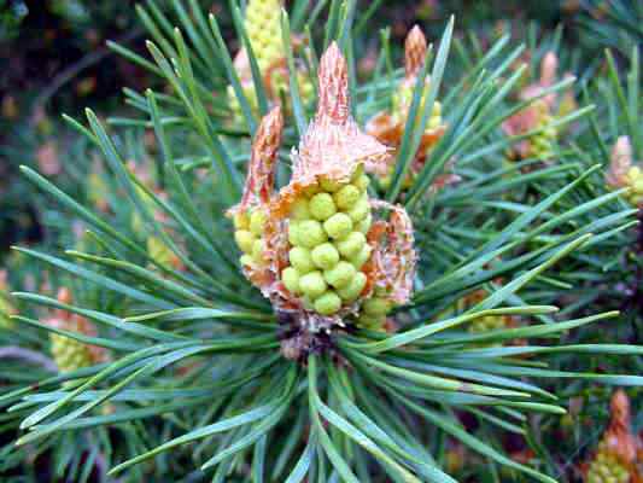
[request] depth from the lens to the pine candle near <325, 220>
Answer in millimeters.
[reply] approx. 140 mm
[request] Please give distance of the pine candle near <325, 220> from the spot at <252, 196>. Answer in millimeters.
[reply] approx. 15 mm
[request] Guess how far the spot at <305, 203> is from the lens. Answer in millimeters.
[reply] approx. 140 mm
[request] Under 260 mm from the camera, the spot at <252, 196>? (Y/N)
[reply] Y
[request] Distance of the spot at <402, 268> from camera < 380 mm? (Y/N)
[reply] Y
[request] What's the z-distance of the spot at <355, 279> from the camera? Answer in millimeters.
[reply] approx. 145 mm
